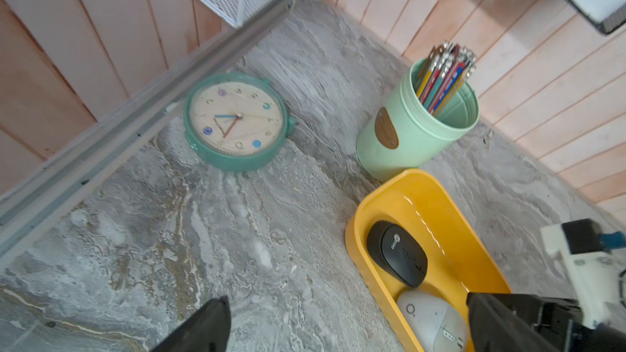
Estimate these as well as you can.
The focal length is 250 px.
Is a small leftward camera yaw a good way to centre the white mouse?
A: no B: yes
A
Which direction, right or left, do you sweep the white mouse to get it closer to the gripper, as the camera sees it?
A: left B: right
A
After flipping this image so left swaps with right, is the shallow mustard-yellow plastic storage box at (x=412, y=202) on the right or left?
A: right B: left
B
